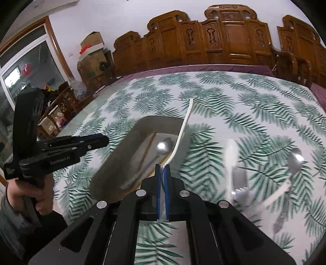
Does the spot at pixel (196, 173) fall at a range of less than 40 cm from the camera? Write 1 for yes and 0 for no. 1
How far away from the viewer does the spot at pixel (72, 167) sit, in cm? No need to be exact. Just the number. 33
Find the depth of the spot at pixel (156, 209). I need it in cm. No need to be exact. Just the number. 7
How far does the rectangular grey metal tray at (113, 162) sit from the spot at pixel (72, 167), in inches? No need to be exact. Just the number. 9
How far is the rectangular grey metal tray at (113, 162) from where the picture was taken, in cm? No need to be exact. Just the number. 24
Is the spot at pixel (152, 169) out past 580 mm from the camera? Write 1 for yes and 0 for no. 0
